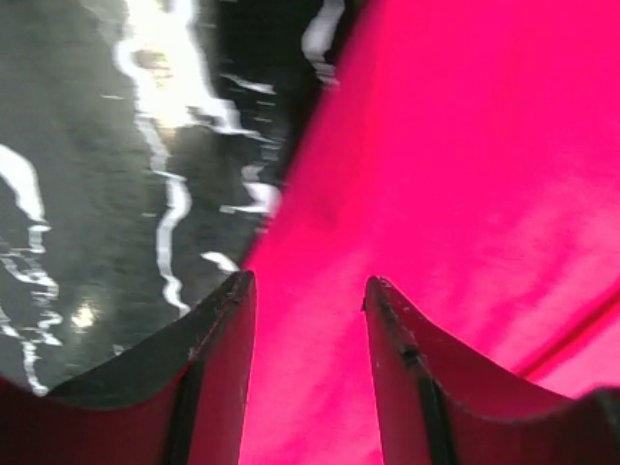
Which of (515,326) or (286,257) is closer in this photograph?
(286,257)

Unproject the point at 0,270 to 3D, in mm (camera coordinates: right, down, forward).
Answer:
(-99, 12, 180)

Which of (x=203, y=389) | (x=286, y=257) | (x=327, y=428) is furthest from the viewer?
(x=327, y=428)

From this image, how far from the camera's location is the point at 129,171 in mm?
158

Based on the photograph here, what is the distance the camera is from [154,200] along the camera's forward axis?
0.541 ft

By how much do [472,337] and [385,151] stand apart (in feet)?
0.297

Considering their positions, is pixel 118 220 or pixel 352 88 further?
pixel 118 220

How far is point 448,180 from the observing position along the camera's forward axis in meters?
0.165

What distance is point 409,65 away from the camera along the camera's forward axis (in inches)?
5.56

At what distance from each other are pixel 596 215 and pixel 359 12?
0.100 meters

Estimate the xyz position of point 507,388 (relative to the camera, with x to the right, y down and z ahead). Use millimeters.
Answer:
(25, 20, 71)

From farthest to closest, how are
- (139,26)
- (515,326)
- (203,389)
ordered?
(515,326) > (139,26) > (203,389)

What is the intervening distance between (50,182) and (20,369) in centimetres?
9.2

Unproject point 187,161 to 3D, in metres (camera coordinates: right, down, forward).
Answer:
(-0.034, -0.020, 0.157)

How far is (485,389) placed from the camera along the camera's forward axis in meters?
0.069

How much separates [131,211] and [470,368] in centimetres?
11.8

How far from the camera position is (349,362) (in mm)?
218

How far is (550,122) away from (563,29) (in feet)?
0.087

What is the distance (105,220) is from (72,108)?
0.123 feet

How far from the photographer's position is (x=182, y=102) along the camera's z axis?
145mm

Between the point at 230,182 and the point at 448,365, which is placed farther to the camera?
the point at 230,182

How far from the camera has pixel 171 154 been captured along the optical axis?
155 mm

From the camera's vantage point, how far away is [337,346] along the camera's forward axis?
21.1cm
